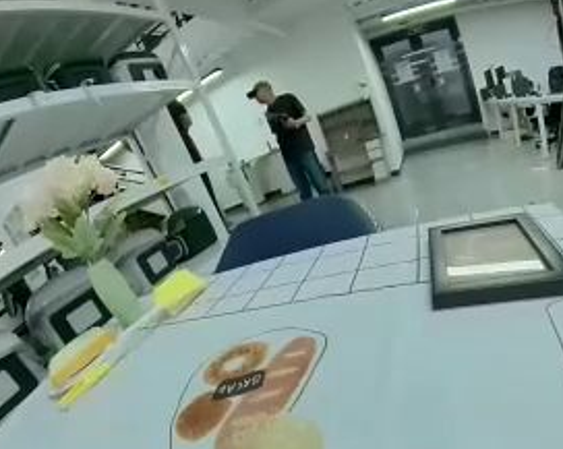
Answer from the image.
I need to know if point (83, 410) is closer than 8.1 inches to the camera.
A: Yes
B: No
B

Which is the closer of the two, point (181, 197) or point (7, 350)?
A: point (181, 197)
B: point (7, 350)
B

Estimate depth: point (357, 429).
A: 2.7 inches
B: 5.7 inches
C: 1.3 inches
D: 0.6 inches
B

Under 7 inches from the camera, point (42, 387)?
A: Yes
B: No
B

i need the depth for point (3, 398)
A: 24.2 inches
B: 15.0 inches
C: 9.3 inches
A

How far off is point (121, 441) from whoever took this picture?
A: 17.2 inches
B: 8.1 inches
B

